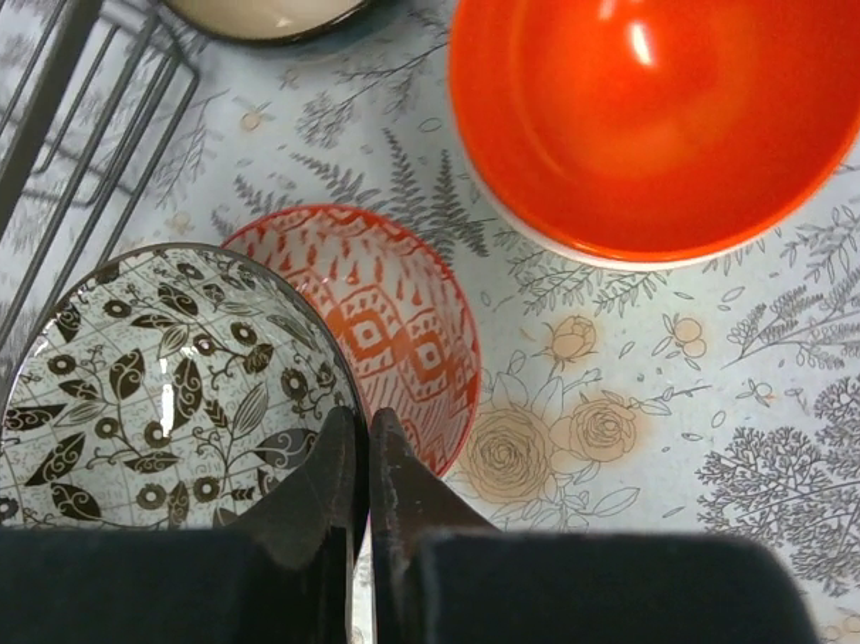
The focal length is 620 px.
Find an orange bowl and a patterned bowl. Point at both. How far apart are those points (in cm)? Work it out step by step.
Orange bowl: pixel (660, 117), depth ≈ 19.5 cm
Patterned bowl: pixel (183, 379), depth ≈ 19.4 cm
Gap in the image plane ≈ 17.4 cm
Depth gap = 19.5 − 19.4 = 0.1 cm
Straight-line distance = √(gap in the image plane² + depth gap²) = √(17.4² + 0.1²) = 17.4 cm
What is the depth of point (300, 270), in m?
0.24
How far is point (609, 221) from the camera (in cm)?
18.4
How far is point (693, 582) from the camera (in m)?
0.03
